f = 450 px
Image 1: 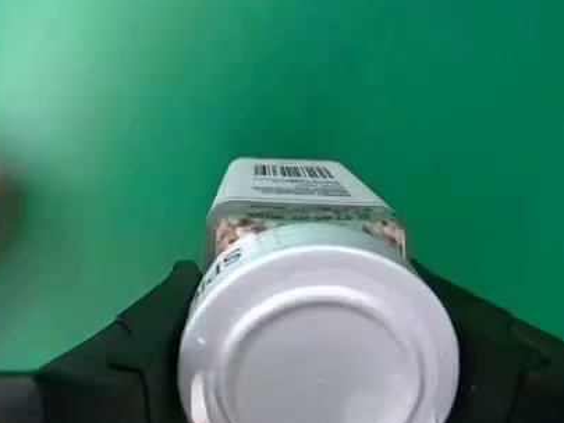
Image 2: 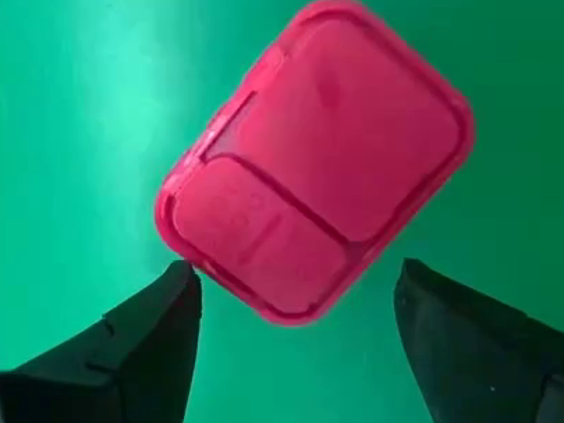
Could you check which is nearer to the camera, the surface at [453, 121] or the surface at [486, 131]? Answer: the surface at [453, 121]
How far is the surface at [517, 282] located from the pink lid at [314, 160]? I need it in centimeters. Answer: roughly 14.0 cm
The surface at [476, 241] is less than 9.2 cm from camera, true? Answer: no
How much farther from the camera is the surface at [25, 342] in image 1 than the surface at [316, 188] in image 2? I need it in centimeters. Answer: 7.0 cm
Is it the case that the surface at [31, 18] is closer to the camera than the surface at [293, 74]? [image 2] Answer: no
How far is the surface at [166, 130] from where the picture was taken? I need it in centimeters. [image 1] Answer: roughly 17.4 cm
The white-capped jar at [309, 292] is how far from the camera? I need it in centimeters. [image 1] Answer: roughly 6.6 cm
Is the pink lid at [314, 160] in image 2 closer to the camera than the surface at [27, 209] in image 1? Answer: yes
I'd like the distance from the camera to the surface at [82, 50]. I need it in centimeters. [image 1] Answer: roughly 16.1 cm
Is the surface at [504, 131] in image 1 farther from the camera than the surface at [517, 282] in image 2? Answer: yes
